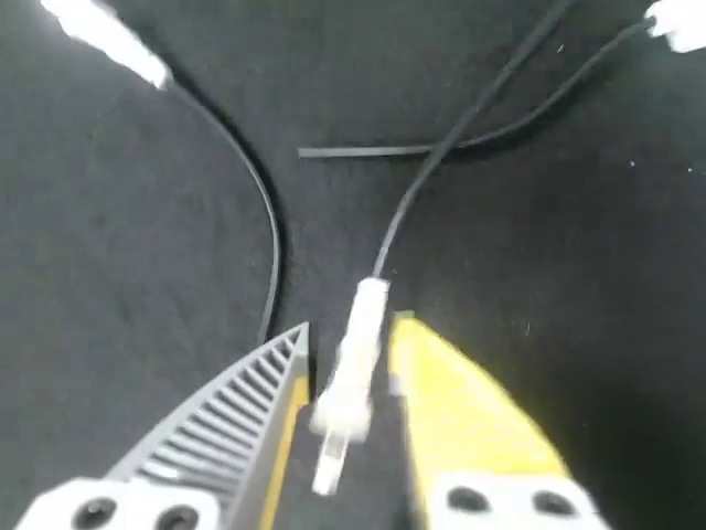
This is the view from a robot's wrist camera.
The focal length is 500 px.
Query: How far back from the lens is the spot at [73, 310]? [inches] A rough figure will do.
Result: ~8 inches
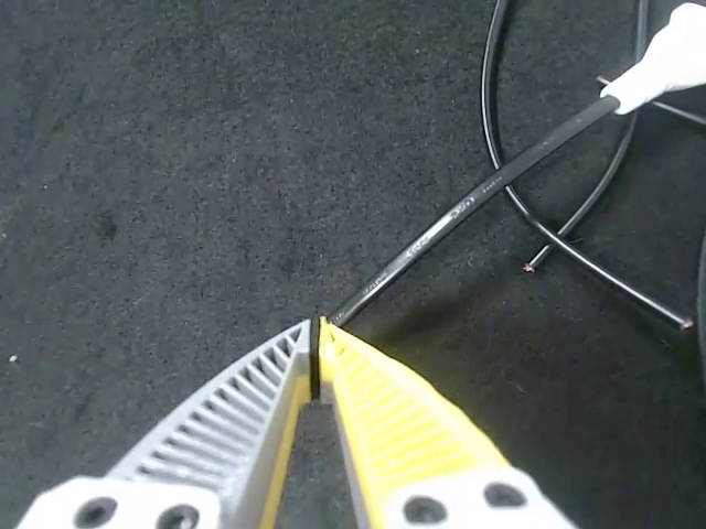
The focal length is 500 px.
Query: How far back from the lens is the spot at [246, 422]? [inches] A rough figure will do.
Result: ~4 inches
